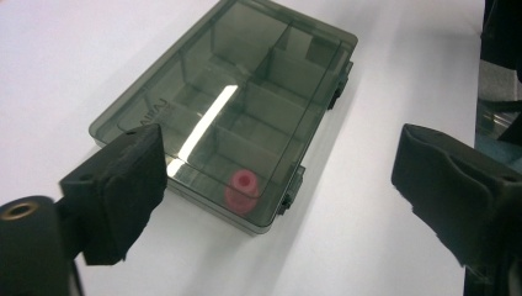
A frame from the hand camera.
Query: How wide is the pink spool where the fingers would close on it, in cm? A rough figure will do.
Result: Width-wise, the pink spool comes in at 2 centimetres.
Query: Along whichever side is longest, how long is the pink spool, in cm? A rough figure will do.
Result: Judging from the image, the pink spool is about 3 centimetres long.
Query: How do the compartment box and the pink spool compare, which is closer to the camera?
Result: Checking the compartment box against the pink spool, the one with less depth is the pink spool.
